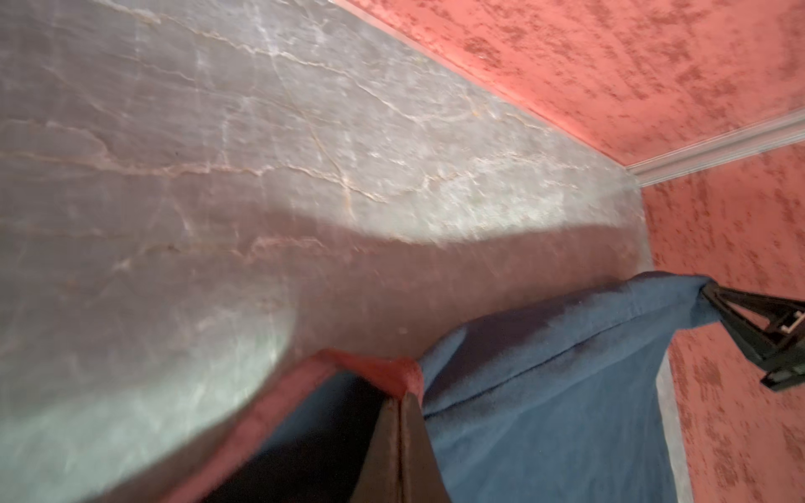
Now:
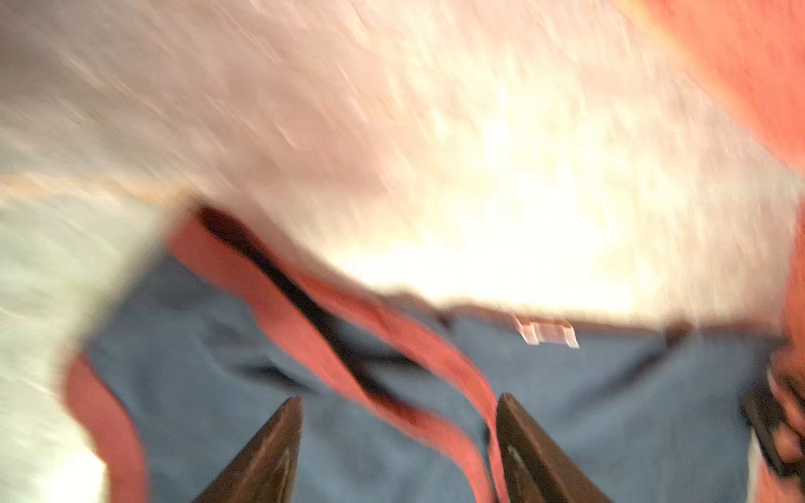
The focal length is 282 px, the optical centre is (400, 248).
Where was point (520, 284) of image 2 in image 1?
hidden
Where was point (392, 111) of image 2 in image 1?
[185, 250]
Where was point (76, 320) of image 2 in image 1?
out of view
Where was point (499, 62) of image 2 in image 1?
[333, 150]
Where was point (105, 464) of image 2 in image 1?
out of view
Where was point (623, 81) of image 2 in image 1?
[474, 135]
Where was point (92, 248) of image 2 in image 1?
out of view
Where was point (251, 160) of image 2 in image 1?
out of view
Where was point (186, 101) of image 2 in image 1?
out of view
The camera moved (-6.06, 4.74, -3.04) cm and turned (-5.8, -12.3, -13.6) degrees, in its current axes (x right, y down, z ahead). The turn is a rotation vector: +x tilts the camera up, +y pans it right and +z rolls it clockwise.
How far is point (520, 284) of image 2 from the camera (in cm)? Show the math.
Same point in image 1: hidden, so can't triangulate
Depth by eye ≈ 22.2 cm
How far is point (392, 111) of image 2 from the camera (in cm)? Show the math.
Same point in image 1: (185, 250)
Lens distortion: small, but non-square pixels can throw off triangulation
Depth by eye ≈ 17.7 cm
